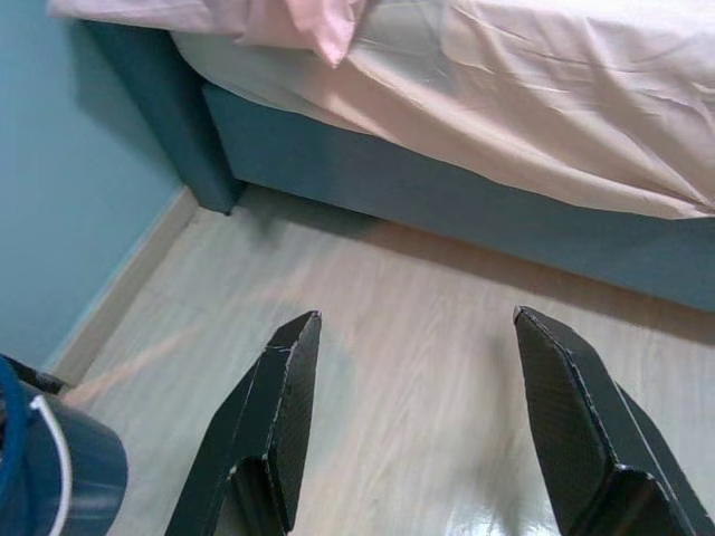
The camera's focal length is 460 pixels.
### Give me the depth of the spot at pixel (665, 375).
70.2cm

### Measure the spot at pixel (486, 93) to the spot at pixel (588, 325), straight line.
46.5cm

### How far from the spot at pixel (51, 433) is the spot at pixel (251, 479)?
55.3cm

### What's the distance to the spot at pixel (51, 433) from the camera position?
48.7cm

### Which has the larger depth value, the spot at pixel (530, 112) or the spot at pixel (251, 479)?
The spot at pixel (530, 112)

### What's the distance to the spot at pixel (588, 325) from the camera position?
75.3cm

